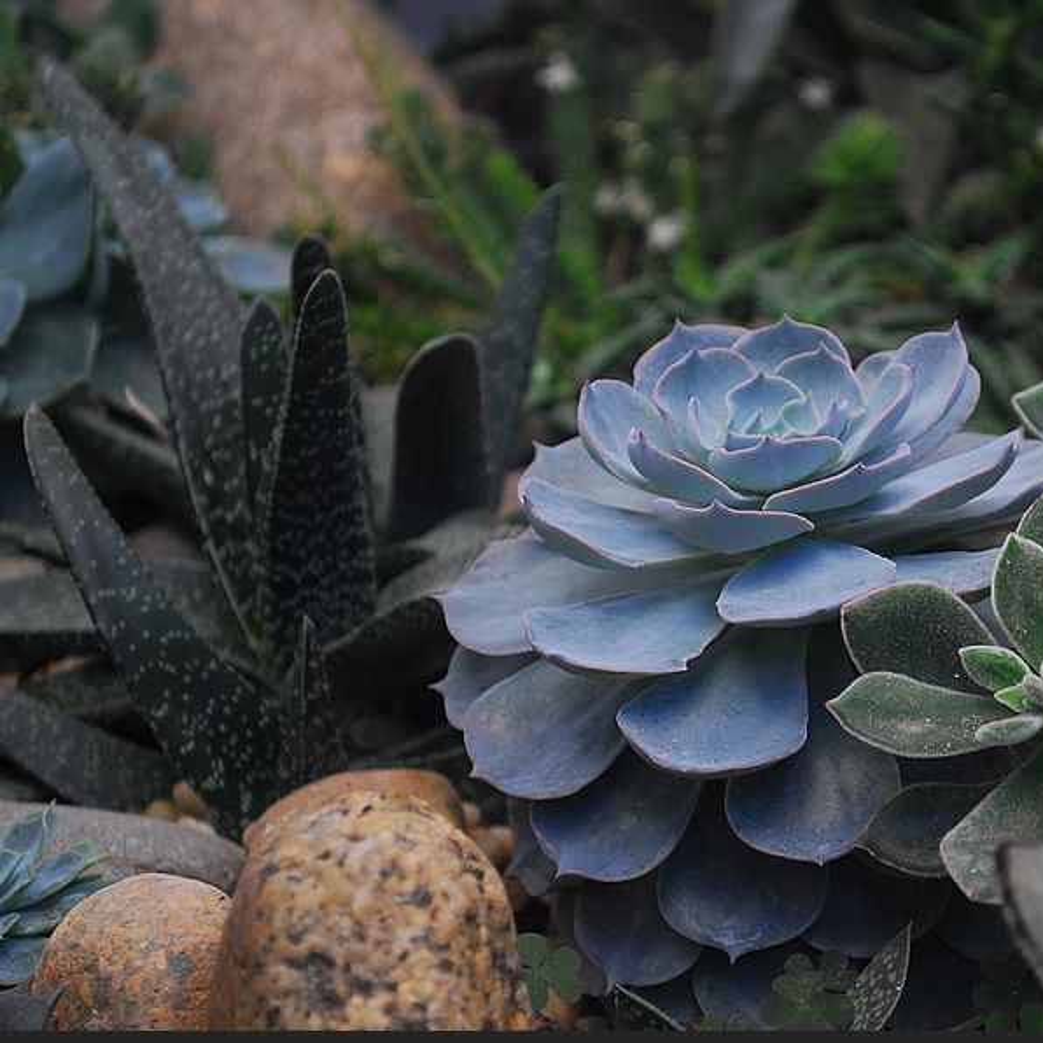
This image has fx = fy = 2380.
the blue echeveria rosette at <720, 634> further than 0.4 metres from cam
yes
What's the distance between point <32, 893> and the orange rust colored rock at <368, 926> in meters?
approximately 0.132 metres
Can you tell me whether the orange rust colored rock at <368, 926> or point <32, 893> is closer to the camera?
the orange rust colored rock at <368, 926>
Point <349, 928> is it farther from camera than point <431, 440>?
no
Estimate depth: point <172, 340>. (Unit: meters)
approximately 0.680 metres
